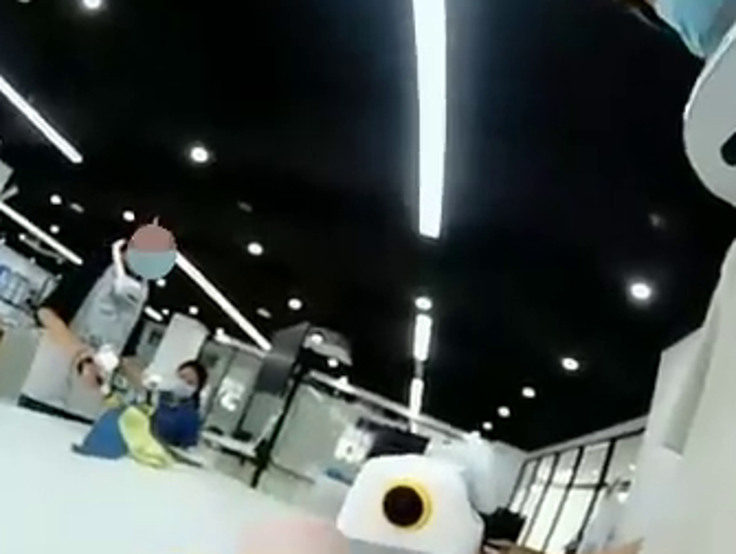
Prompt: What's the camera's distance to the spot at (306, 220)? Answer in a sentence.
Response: Measured from the camera, the spot at (306, 220) is 408 centimetres away.

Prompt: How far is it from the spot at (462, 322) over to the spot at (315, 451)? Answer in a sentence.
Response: The vector from the spot at (462, 322) to the spot at (315, 451) has a length of 243 centimetres.

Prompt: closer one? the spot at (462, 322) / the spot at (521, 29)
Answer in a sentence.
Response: Measured from the camera, the closer of the spot at (462, 322) and the spot at (521, 29) is the spot at (521, 29).

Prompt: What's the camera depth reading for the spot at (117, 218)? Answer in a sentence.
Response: The range from the camera to the spot at (117, 218) is 506 centimetres.

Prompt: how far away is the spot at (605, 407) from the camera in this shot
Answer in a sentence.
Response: In camera coordinates, the spot at (605, 407) has a depth of 467 centimetres.

